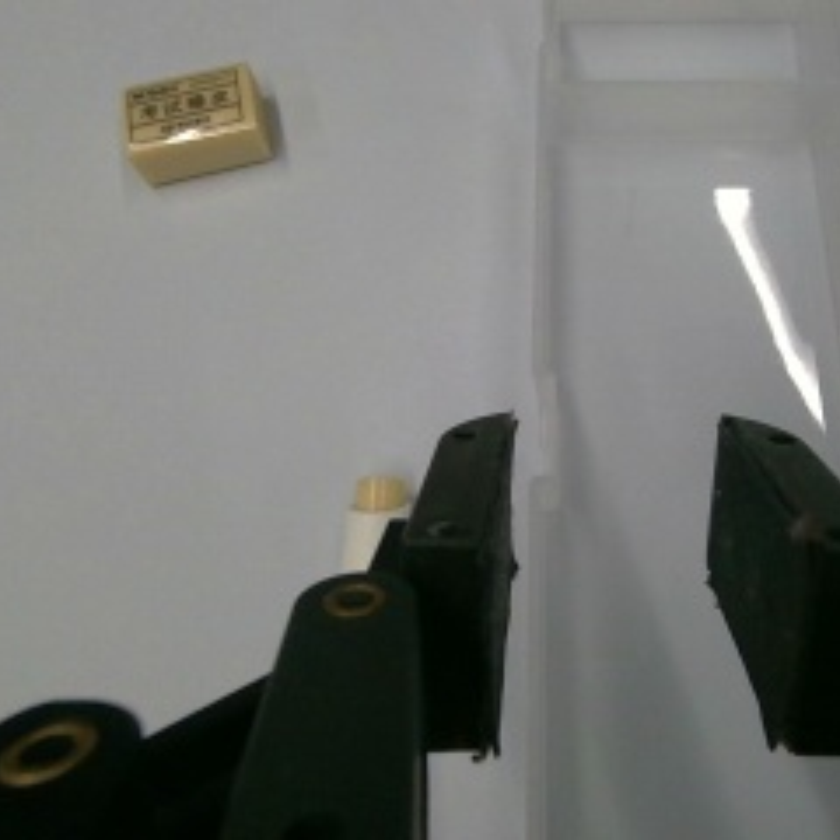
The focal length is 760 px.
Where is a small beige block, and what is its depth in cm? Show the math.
Pixel: (190, 113)
Edges: (128, 139), (265, 110)
Apparent size = sqrt((265 - 128)**2 + (139 - 110)**2) = 140 px
Actual size ~ 3.3 cm
Depth = focal length * actual size / apparent size = 760 * 3.3 / 140 = 17.9 cm
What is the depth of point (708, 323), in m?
0.175
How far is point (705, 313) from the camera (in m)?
0.176
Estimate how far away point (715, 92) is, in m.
0.199
